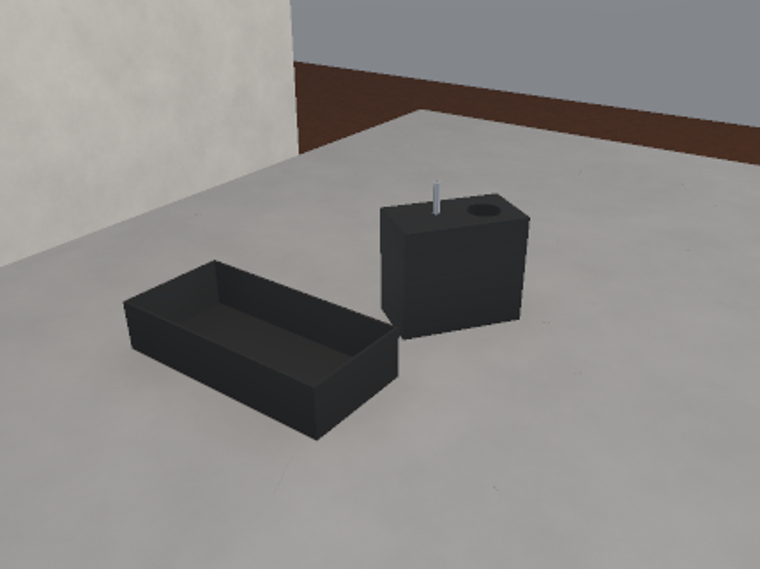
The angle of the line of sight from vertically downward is 63 degrees.
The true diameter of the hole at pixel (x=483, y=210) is 2.3 cm.
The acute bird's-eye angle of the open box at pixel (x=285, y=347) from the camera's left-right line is 37 degrees.
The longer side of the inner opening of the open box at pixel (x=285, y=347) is 15.4 cm.
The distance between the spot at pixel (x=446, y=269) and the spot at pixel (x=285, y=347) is 11.5 cm.
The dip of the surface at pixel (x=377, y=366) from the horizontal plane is 90 degrees.
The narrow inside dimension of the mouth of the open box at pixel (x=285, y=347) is 7.2 cm.
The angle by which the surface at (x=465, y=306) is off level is 90 degrees.
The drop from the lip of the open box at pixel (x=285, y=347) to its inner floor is 3.3 cm.
